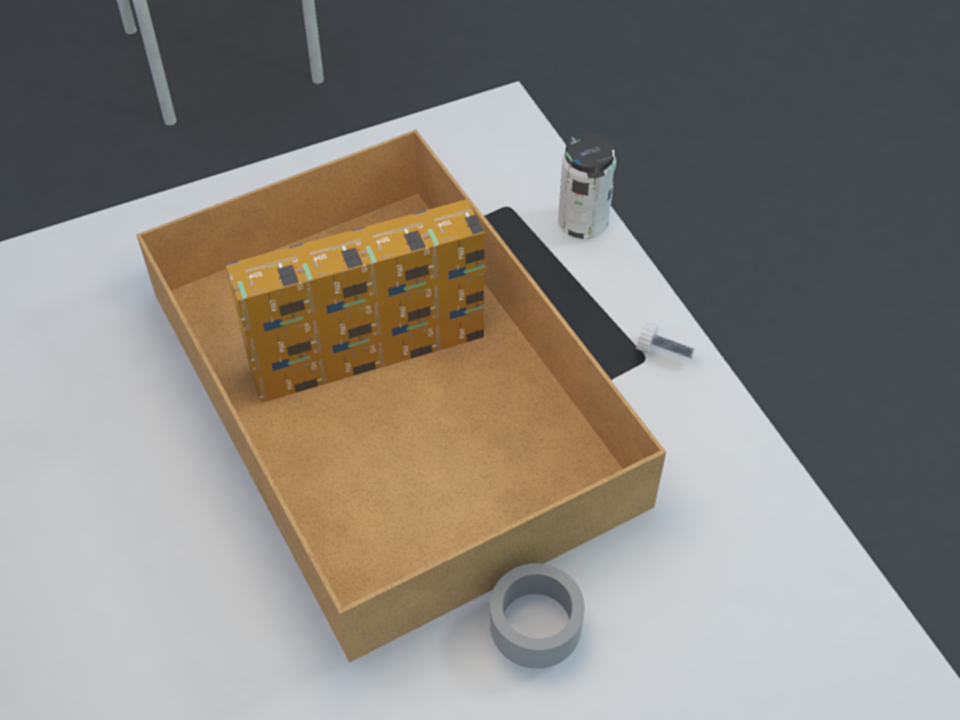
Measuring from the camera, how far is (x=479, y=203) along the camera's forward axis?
70.39 inches

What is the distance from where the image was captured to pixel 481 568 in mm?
1363

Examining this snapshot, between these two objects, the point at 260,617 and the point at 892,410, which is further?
the point at 892,410

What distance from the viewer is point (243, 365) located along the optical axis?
1607 mm

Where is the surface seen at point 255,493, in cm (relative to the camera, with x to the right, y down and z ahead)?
(-26.8, 15.9, 149.5)

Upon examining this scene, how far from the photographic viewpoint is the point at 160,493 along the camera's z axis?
149.5 cm

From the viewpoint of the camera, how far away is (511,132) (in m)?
1.88

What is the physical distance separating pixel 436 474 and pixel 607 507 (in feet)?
0.72

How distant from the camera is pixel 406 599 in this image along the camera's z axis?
1.32 metres

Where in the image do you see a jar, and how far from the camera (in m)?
[586, 185], 1.656 m

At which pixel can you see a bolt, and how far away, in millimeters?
(663, 342), 1604 millimeters

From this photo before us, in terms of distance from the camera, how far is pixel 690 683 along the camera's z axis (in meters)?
1.35

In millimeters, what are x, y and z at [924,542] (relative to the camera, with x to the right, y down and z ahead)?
(833, 342, 2349)

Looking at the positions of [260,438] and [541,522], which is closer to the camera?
[541,522]

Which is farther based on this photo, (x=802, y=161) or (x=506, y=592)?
(x=802, y=161)

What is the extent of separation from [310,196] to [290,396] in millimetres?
289

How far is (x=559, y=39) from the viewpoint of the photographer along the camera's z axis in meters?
3.24

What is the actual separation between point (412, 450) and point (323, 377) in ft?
0.50

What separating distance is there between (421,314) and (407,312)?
21mm
